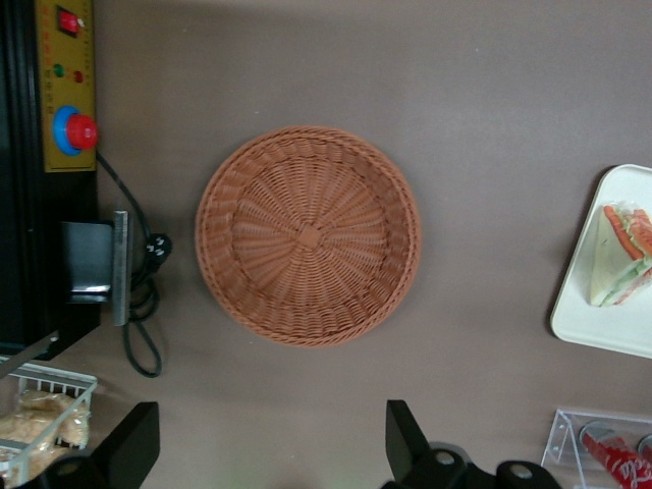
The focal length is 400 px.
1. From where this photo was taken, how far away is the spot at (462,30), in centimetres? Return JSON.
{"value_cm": 50.6}
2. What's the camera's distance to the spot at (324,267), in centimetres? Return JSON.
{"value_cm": 55.9}
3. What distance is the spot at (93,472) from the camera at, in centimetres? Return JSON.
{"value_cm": 9.9}
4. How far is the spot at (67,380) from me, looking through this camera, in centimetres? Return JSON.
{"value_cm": 60.0}
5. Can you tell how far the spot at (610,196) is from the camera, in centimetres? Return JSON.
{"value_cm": 54.8}
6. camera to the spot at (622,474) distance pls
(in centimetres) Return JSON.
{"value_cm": 54.2}
